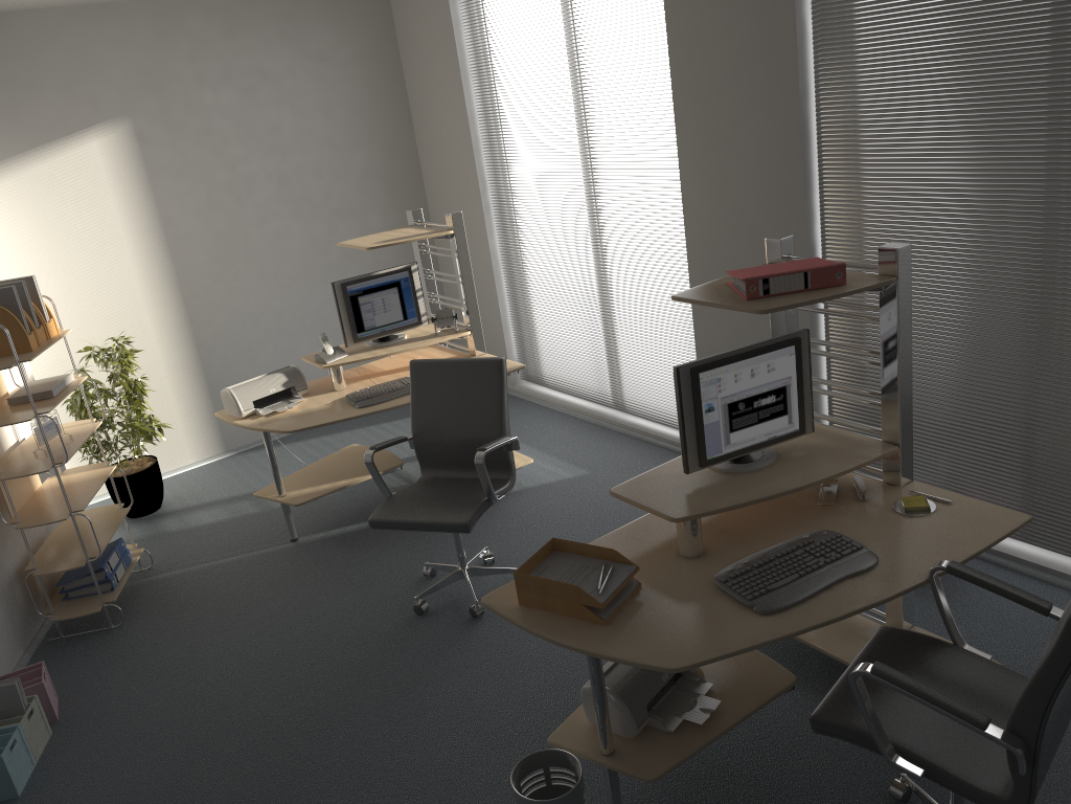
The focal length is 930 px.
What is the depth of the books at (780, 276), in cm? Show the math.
Endpoints: (729, 286), (846, 267)
Real span ≈ 38.8 cm
Span in the image = sqrt((846 - 729)^2 + (286 - 267)^2) = 119 px
Distance from the camera = focal length * real span / span in the image = 930 * 38.8 / 119 = 303.2 cm
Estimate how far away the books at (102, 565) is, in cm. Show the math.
Endpoints: (64, 597), (131, 554)
Real span ≈ 40.4 cm
Span in the image = sqrt((131 - 64)^2 + (597 - 554)^2) = 80 px
Distance from the camera = focal length * real span / span in the image = 930 * 40.4 / 80 = 469.6 cm
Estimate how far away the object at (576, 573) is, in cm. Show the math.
Endpoints: (524, 562), (626, 584)
Real span ≈ 31.7 cm
Span in the image = sqrt((626 - 524)^2 + (584 - 562)^2) = 104 px
Distance from the camera = focal length * real span / span in the image = 930 * 31.7 / 104 = 283.5 cm
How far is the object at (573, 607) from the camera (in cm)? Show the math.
Endpoints: (519, 602), (641, 585)
Real span ≈ 37.6 cm
Span in the image = sqrt((641 - 519)^2 + (602 - 585)^2) = 123 px
Distance from the camera = focal length * real span / span in the image = 930 * 37.6 / 123 = 284.3 cm
